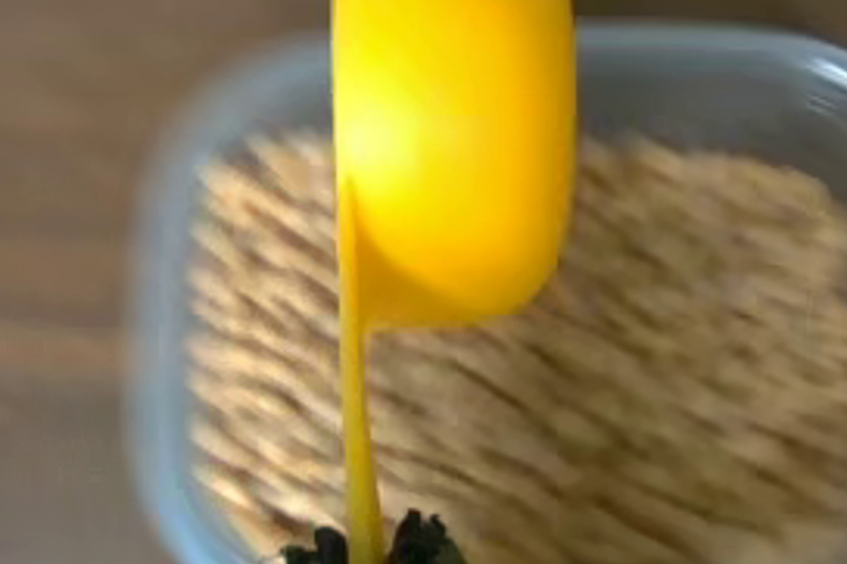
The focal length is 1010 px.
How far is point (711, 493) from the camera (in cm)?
20.8
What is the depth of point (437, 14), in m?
0.118
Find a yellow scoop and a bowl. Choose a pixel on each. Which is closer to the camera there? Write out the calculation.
Yellow scoop: pixel (453, 10), depth ≈ 11.8 cm
Bowl: pixel (770, 95), depth ≈ 20.6 cm
Compare the depths: 11.8 < 20.6
Closer: yellow scoop
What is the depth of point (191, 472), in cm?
18.2
